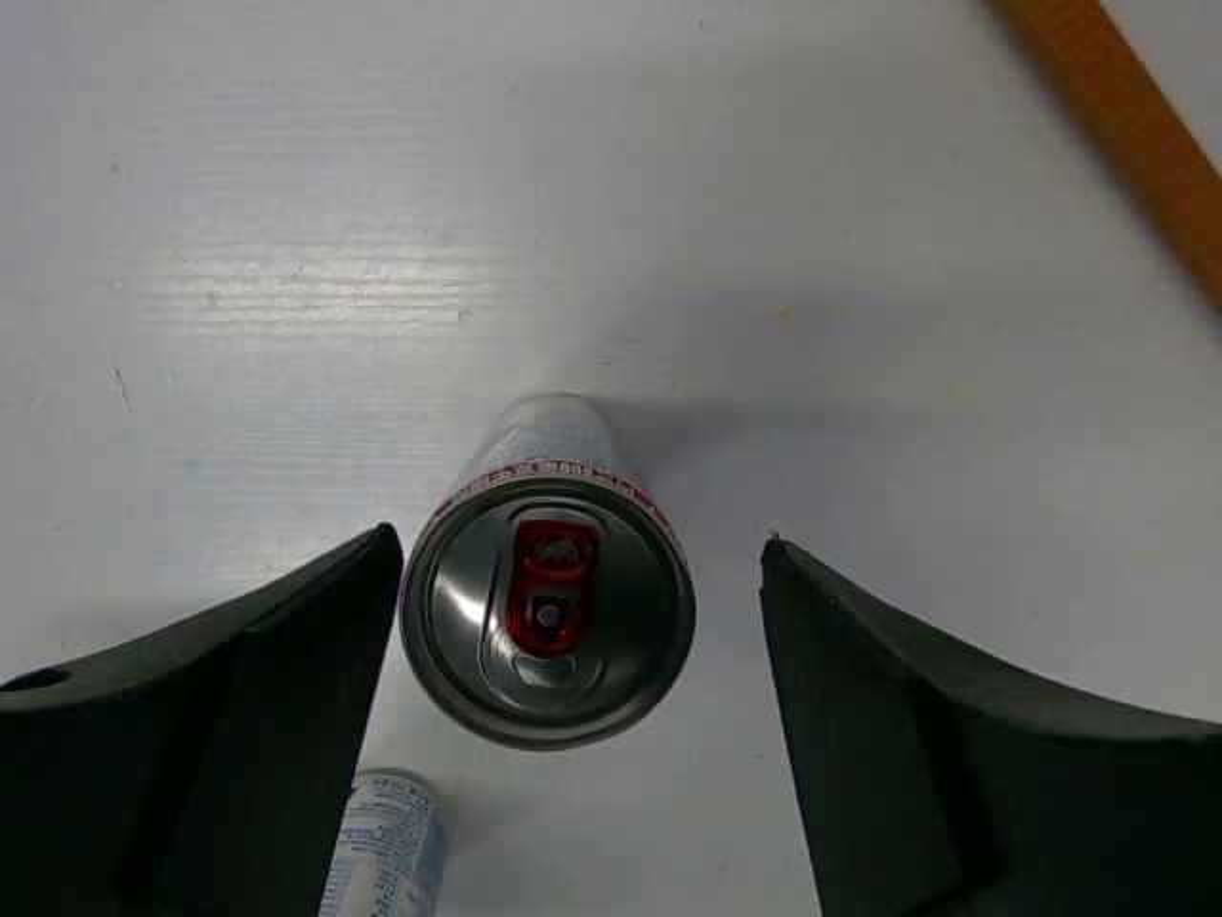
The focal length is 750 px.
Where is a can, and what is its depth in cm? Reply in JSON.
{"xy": [548, 606], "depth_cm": 12.8}
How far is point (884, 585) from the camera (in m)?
0.274
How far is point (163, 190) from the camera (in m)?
0.234
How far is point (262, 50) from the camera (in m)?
0.228
